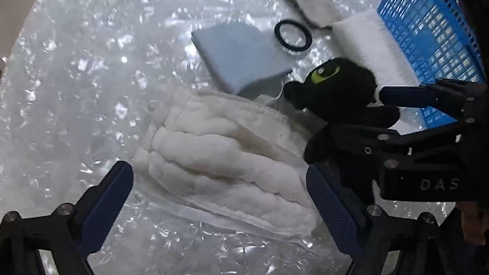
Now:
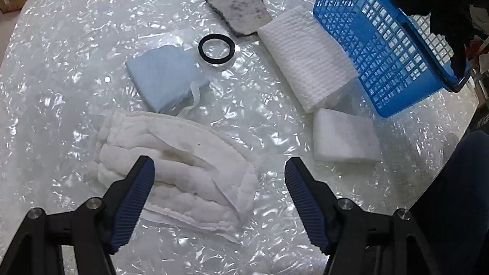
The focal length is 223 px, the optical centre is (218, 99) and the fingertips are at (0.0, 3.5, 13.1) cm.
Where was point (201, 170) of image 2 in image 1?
[287, 166]
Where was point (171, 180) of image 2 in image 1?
[251, 177]
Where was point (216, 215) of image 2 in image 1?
[296, 218]
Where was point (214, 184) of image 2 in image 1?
[301, 183]
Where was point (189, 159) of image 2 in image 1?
[273, 153]
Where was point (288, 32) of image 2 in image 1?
[363, 32]
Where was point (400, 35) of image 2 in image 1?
[461, 56]
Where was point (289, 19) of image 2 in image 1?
[362, 19]
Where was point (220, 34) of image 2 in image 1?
[295, 21]
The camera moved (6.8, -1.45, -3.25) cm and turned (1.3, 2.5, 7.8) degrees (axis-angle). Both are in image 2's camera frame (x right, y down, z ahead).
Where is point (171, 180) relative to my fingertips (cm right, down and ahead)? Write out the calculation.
Same point in image 1: (251, 177)
Lens distortion: small
Corrected for the turn = (251, 177) rotated by (-1.3, -2.5, -7.8) degrees = (252, 178)
Parallax in x = 252 - 171 = 81 px
Pixels from centre = 252 - 218 = 34 px
Depth = (focal length × move right - pixels from centre × move ahead) / parallax = (223 × 6.8 - 34 × (-3.25)) / 81 = (1516.4 - (-110.5)) / 81 = 1626.9 / 81 = 20.1 cm
Right of the camera ≈ -4.5 cm
Down from the camera ≈ 7.8 cm
From the fingertips = (right, down, depth) - fingertips = (-4.5, 7.8, 20.1) - (0.0, 3.5, 13.1) = (-4.5, 4.3, 7.0) cm
Between the fingers? no
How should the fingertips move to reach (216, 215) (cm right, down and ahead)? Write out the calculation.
Same point in image 1: (296, 218)
Lens distortion: too large to triangulate
Depth ≈ 18.2 cm
Right of the camera ≈ -0.1 cm
Down from the camera ≈ 10.5 cm
From the fingertips = (right, down, depth) - fingertips = (-0.1, 10.5, 18.2) - (0.0, 3.5, 13.1) = (-0.1, 7.0, 5.1) cm
Between the fingers? no
